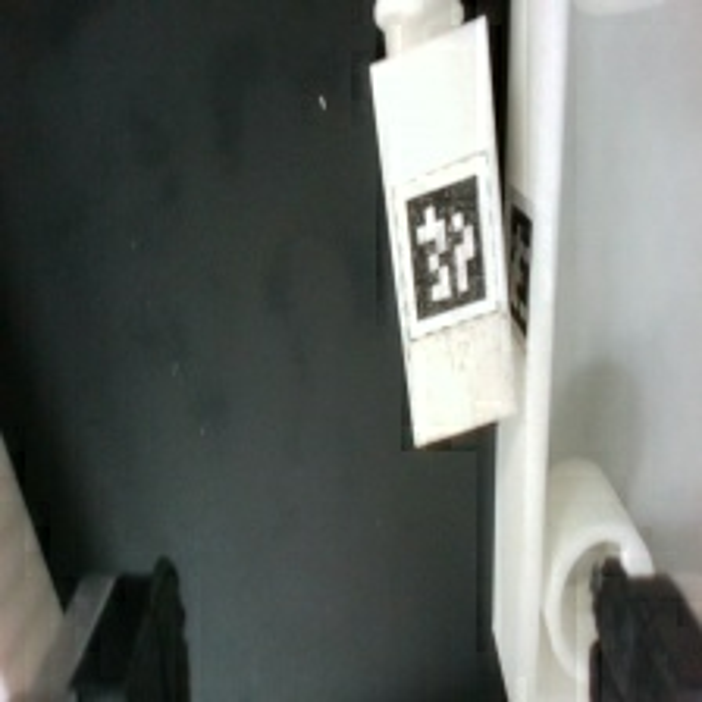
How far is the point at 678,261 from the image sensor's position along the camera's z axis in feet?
0.54

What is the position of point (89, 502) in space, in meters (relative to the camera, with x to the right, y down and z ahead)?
(-0.099, 0.033, 0.185)

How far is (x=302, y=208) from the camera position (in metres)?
0.17

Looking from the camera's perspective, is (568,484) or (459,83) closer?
(459,83)

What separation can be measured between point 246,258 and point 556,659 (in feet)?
0.42

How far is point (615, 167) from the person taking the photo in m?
0.16

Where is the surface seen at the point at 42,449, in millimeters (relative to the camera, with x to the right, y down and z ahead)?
(-115, 21, 182)

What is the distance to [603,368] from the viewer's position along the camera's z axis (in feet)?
0.56

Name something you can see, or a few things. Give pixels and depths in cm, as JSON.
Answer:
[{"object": "leg", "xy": [449, 252], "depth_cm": 13.9}]

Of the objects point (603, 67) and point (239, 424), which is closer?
point (603, 67)

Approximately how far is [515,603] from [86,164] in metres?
0.16

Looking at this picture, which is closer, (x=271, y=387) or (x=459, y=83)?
(x=459, y=83)

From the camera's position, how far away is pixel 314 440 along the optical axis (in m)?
0.18

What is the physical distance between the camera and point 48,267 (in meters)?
0.17

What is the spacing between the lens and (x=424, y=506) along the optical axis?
0.18m

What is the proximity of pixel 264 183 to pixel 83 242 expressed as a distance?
0.06m

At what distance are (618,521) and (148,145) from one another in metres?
0.16

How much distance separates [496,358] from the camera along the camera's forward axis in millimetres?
143
